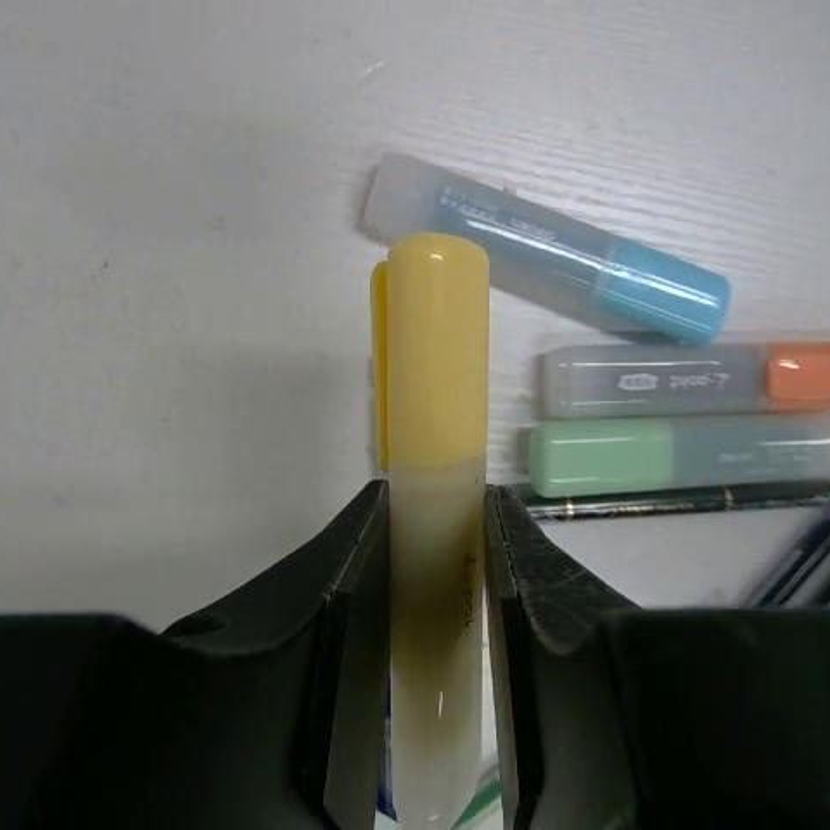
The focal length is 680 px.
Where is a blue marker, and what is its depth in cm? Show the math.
Pixel: (659, 293)
Opposite edges: (370, 190), (724, 309)
Apparent size = √((724 - 370)² + (309 - 190)²) = 373 px
Actual size ≈ 11.5 cm
Depth = focal length · actual size / apparent size = 680 · 11.5 / 373 = 21.0 cm
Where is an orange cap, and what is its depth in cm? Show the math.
Pixel: (810, 376)
Opposite edges: (820, 343), (820, 408)
Apparent size = 408 - 343 = 65 px
Actual size ≈ 2.2 cm
Depth = focal length · actual size / apparent size = 680 · 2.2 / 65 = 23.0 cm
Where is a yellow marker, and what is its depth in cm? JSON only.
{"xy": [433, 284], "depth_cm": 11.8}
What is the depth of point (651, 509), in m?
0.22
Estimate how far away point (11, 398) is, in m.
0.19
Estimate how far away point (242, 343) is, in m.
0.20
